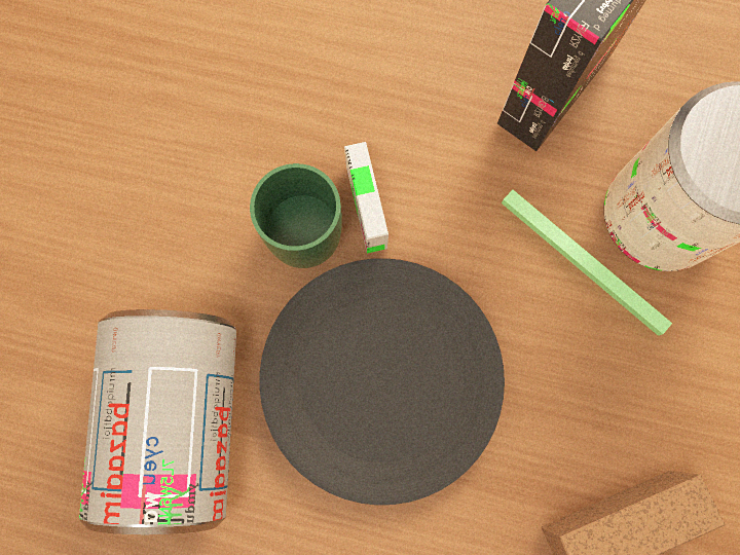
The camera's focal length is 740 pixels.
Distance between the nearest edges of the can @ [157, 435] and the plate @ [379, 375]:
0.017m
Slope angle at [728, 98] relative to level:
0°
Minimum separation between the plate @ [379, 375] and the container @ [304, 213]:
0.007m
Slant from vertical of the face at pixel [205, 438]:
38°
